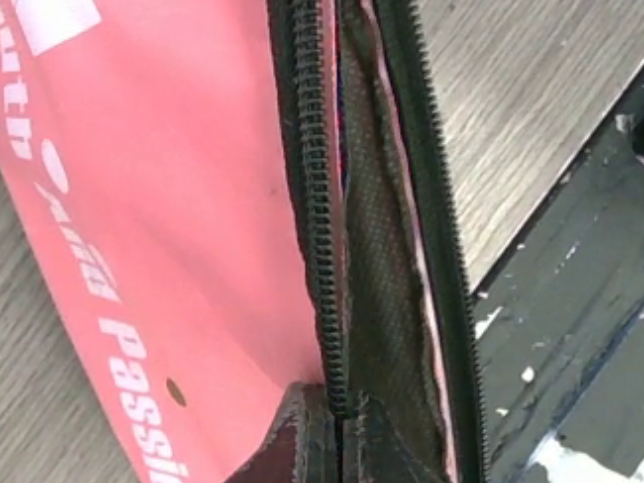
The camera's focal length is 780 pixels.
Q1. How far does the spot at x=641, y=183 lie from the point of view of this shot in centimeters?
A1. 29.7

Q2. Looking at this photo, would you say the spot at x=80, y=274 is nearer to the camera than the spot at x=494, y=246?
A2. yes

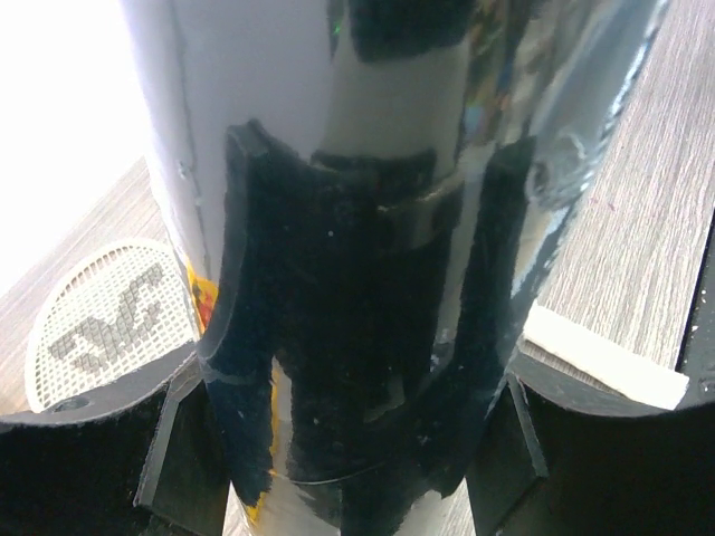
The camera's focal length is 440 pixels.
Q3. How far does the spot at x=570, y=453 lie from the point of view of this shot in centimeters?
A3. 6.9

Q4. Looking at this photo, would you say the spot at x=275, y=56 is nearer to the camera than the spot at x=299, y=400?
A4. yes

